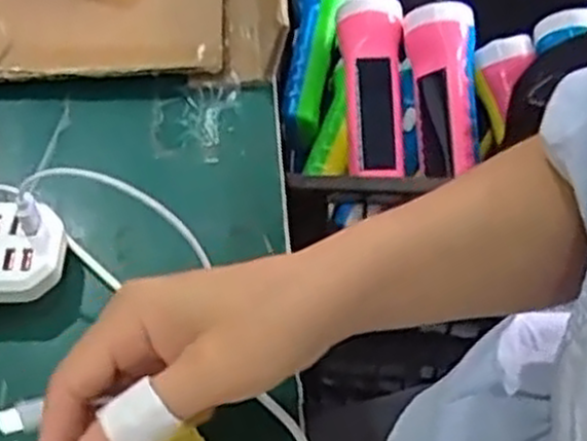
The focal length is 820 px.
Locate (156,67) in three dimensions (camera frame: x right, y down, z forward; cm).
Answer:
(-8.2, -9.1, 48.7)

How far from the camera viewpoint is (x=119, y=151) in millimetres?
479

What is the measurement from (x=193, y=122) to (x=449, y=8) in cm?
24.4

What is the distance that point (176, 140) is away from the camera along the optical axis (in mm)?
480

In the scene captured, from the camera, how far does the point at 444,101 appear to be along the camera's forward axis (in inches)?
24.63

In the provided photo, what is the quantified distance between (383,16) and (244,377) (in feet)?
1.372

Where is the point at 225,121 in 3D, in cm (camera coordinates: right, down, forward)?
(-4.0, -5.8, 48.2)

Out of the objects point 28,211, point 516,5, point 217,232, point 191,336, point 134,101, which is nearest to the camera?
point 191,336

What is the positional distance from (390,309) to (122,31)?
258 millimetres

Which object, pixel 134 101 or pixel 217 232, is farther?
pixel 134 101

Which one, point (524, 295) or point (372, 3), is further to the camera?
point (372, 3)

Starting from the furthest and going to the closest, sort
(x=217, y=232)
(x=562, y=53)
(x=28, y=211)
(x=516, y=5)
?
(x=516, y=5) > (x=562, y=53) > (x=217, y=232) > (x=28, y=211)

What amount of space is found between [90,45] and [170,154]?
0.289 ft

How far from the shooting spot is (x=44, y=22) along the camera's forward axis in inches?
20.64

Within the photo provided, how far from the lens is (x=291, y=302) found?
1.031 ft

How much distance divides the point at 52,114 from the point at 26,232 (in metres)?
0.114

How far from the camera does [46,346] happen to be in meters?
0.393

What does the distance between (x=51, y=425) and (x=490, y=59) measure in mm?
460

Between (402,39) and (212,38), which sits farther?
(402,39)

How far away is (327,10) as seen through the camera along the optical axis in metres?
0.710

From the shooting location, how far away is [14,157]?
0.477 m

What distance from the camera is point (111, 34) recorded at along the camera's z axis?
503mm

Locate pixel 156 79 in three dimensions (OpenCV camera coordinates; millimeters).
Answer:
(-82, -84, 487)
